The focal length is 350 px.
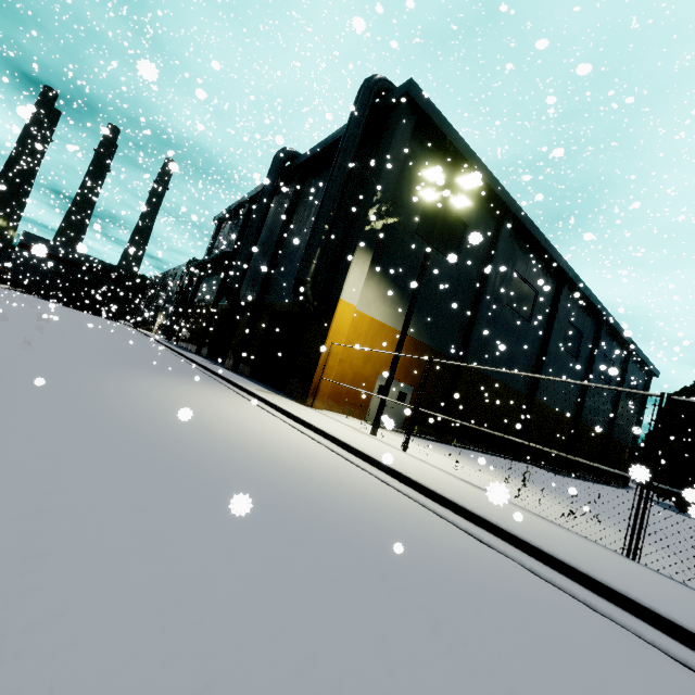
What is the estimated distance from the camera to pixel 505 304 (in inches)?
958

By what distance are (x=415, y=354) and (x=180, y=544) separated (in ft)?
57.1

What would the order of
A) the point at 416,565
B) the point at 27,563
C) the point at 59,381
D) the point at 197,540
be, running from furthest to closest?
the point at 59,381 > the point at 416,565 > the point at 197,540 > the point at 27,563

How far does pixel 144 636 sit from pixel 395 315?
55.9 feet

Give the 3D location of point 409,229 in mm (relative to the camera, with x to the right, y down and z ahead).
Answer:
(3274, -6177, 18219)

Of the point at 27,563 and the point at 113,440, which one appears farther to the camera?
the point at 113,440

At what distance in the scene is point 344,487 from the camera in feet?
19.4

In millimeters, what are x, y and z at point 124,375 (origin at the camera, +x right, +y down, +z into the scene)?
(-6462, 802, 10062)

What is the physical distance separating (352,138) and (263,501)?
17.2 m

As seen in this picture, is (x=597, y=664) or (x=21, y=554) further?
(x=597, y=664)

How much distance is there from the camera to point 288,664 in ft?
6.66

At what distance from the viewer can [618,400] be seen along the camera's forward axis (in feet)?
130

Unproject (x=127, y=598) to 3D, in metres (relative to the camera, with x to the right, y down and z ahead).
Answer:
(-1.34, 1.54, 2.12)

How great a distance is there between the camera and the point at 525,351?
26625mm

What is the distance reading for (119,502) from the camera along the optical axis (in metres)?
3.19

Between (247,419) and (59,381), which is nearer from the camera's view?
(59,381)

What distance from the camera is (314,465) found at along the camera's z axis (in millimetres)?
6688

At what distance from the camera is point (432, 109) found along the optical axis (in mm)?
16938

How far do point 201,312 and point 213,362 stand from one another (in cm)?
1120

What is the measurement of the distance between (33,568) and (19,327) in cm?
1539

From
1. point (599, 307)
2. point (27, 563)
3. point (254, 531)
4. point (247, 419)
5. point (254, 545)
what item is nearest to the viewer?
point (27, 563)

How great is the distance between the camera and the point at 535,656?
2863mm

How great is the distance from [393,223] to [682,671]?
17.0 meters
